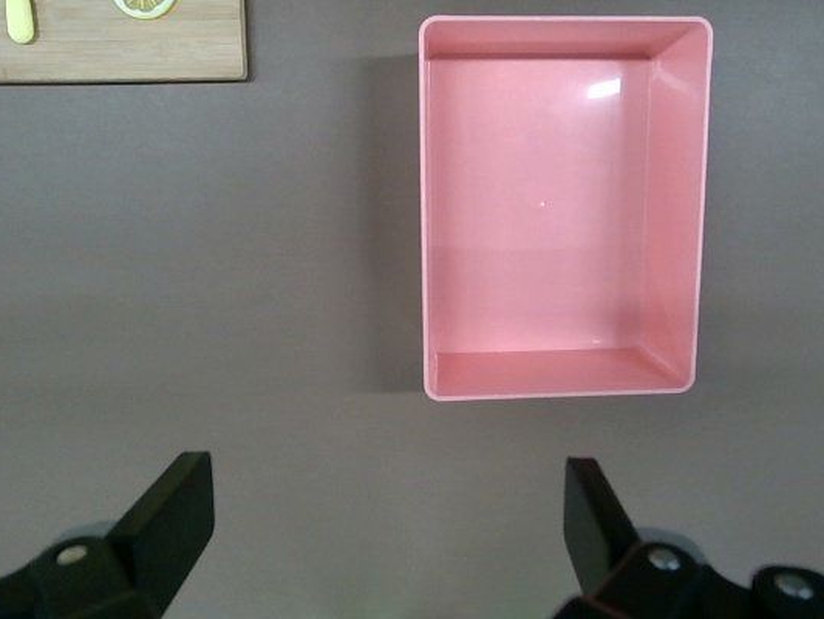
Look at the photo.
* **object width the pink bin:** 254 millimetres.
